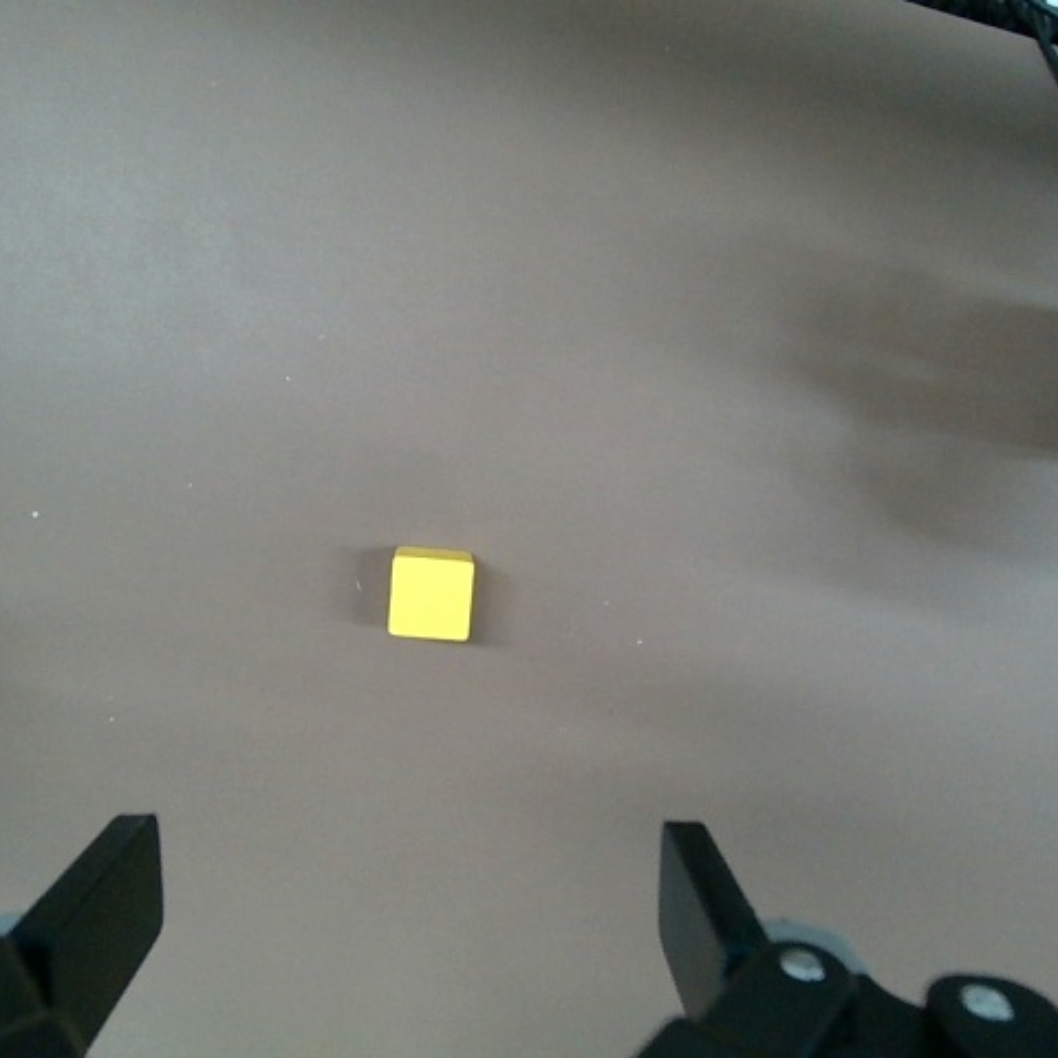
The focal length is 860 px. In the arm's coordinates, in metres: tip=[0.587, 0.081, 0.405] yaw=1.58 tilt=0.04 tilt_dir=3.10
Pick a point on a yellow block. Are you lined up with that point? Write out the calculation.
Yellow block: at (433, 583)
Going straight down, the gripper lands at: (450, 584)
Error right in the image ≈ -0.011 m
Error up in the image ≈ 0.001 m
Image right, in the arm's axes = (cos(yaw), sin(yaw)) = (cos(1.58), sin(1.58)) = (-0.009, 1.000)
Image up, in the arm's axes = (-sin(yaw), cos(yaw)) = (-1.000, -0.009)
Move = error right × image right + error up × image up = -0.011 × (-0.009, 1.000) + 0.001 × (-1.000, -0.009) = (-0.001, -0.011) m
New position = tip + move = (0.587, 0.081) + (-0.001, -0.011) = (0.586, 0.070) m
Length of the move = √((-0.001)² + (-0.011)²) = 0.011 m
Lined up (within 0.02 m)? 0.011 < 0.02, so yes
